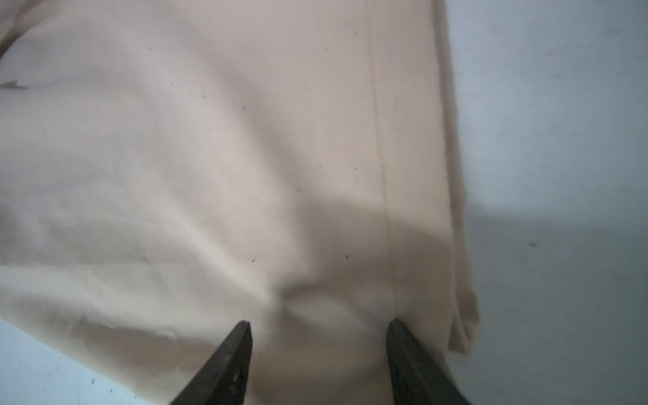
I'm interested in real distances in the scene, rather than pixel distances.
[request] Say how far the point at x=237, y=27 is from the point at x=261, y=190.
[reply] Roughly 8.0 cm.
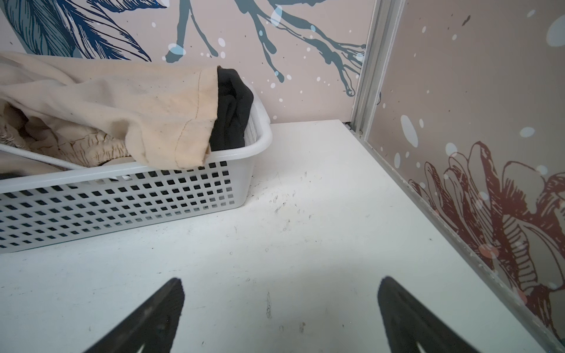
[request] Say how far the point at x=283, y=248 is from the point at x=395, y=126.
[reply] Roughly 33.1 cm.
